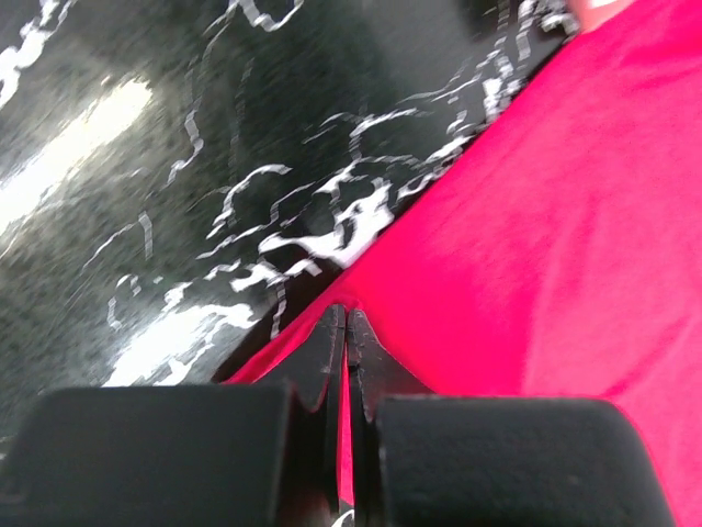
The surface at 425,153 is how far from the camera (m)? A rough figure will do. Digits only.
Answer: 0.18
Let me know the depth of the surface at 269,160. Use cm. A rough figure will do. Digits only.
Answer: 17
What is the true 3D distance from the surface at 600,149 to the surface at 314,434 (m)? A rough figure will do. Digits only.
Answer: 0.22
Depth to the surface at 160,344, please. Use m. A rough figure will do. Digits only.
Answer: 0.18
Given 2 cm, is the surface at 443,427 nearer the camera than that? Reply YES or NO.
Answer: NO
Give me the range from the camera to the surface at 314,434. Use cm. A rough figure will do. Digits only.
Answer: 5
